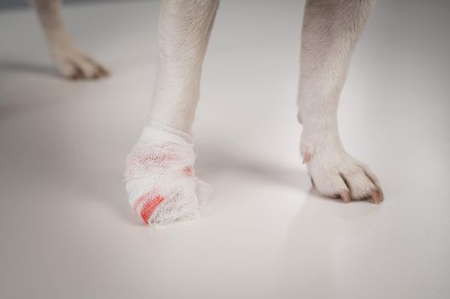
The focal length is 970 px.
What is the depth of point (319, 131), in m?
0.776
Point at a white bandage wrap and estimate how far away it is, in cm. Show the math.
Pixel: (163, 178)
Opposite edges: (148, 125), (175, 221)
Apparent span = √((175 - 148)² + (221 - 125)²) = 100 px
True span ≈ 7.8 cm
Depth = focal length × true span / apparent span = 970 × 7.8 / 100 = 75.7 cm
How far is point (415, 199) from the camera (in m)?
0.774
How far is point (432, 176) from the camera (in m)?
0.812
